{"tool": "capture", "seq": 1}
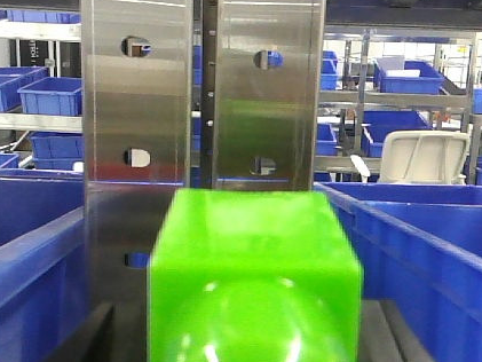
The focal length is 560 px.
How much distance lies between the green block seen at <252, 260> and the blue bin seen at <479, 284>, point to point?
I get 0.249 meters.
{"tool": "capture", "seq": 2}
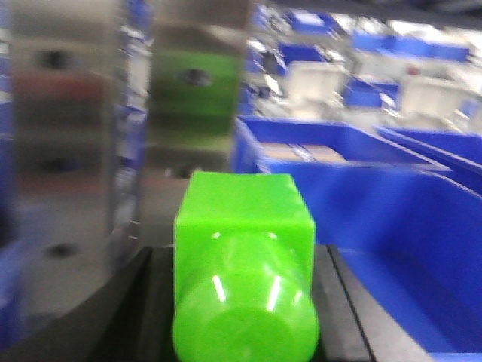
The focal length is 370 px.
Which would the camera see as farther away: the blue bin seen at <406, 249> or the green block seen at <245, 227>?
The blue bin is further.
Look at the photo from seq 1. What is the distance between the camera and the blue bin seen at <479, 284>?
Around 0.299 meters.
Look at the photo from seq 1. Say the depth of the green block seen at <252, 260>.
It's 0.087 meters away.
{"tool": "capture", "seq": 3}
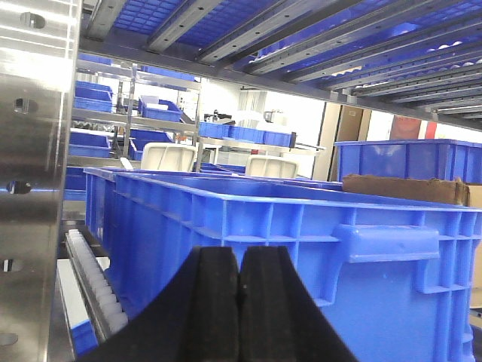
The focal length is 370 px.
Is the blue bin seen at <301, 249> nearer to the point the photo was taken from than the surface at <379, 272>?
Yes
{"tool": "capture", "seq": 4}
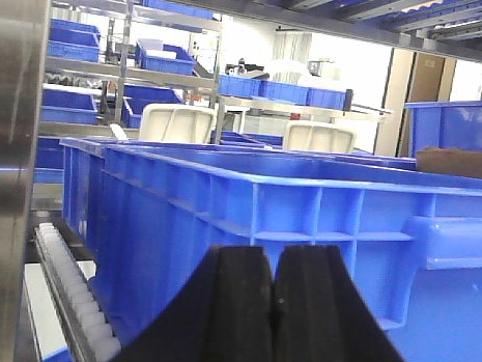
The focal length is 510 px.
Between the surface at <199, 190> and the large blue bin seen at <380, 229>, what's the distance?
About 0.109 meters apart.
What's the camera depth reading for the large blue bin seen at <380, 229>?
0.290 meters, roughly.
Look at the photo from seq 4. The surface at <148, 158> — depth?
I'd say 0.416 meters.
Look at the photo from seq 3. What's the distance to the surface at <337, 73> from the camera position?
It's about 1.015 meters away.
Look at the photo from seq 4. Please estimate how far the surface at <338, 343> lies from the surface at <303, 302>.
I'd say 0.012 meters.
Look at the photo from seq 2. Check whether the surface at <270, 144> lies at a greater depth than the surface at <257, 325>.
Yes
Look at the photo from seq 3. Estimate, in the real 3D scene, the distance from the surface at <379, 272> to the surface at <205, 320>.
They're about 0.294 meters apart.
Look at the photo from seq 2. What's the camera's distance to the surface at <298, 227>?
The camera is 0.088 meters from the surface at <298, 227>.
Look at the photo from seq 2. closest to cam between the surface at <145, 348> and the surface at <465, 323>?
That's the surface at <145, 348>.
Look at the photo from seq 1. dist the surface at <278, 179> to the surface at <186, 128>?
~0.050 meters
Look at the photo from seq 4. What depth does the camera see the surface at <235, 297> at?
I'd estimate 0.094 meters.
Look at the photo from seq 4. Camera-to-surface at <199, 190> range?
Close to 0.313 meters.
